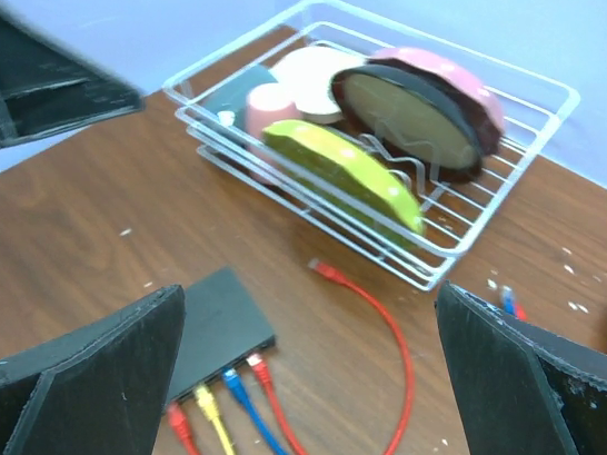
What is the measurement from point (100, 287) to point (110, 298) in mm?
22

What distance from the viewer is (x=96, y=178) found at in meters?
0.60

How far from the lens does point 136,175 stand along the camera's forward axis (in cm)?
60.6

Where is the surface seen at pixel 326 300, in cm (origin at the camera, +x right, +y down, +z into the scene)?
(2.5, 8.0, 47.7)

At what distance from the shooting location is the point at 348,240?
520 mm

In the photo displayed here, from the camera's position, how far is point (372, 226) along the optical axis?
44.8cm

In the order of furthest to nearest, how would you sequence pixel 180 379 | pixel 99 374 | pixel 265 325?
1. pixel 265 325
2. pixel 180 379
3. pixel 99 374

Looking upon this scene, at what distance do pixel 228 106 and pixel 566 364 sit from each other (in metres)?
0.52

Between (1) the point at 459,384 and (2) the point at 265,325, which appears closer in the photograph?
(1) the point at 459,384

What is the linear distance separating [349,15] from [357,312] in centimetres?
51.6

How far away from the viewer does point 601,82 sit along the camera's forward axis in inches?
20.14

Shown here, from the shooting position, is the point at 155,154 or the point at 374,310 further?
the point at 155,154

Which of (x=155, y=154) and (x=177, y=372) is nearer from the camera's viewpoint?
(x=177, y=372)

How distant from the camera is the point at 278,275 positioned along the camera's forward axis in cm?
49.9

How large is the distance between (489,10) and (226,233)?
1.445ft

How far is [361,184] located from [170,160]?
14.16 inches

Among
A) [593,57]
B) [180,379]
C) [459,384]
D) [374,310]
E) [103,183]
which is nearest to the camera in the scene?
[459,384]

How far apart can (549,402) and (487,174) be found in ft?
1.81

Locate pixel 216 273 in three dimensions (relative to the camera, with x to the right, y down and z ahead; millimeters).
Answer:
(-94, 49, 473)

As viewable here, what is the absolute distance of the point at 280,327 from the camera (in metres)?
0.46

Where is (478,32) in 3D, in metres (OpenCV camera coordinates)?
(0.237, -0.263, 0.590)

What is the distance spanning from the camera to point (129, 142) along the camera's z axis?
648mm

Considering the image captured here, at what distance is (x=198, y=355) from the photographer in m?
0.42
